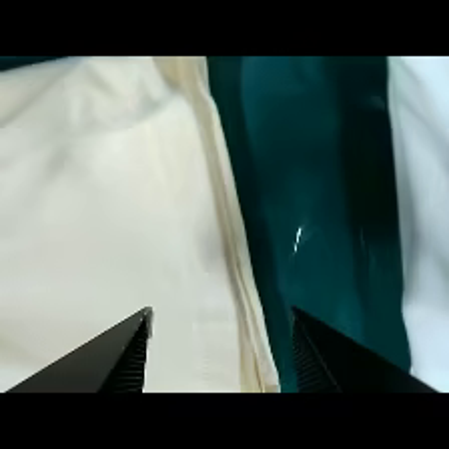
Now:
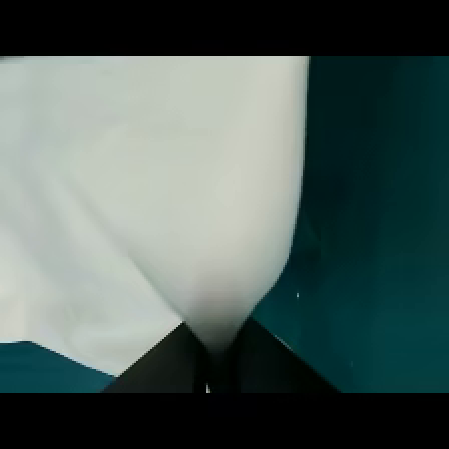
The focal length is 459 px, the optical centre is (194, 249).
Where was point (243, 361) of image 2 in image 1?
on the gripper
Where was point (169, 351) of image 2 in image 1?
on the gripper
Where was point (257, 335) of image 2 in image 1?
on the gripper
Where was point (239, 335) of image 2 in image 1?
on the gripper
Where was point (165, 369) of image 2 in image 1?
on the gripper
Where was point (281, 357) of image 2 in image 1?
on the gripper
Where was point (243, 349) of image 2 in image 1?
on the gripper
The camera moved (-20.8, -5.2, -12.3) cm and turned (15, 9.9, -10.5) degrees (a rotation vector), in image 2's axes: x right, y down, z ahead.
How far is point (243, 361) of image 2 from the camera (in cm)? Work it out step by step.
Same point in image 1: it moves with the camera, so can't triangulate
Depth by eye ≈ 12.4 cm
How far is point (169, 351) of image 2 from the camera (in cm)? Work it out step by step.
Same point in image 1: it moves with the camera, so can't triangulate
Depth by eye ≈ 12.7 cm
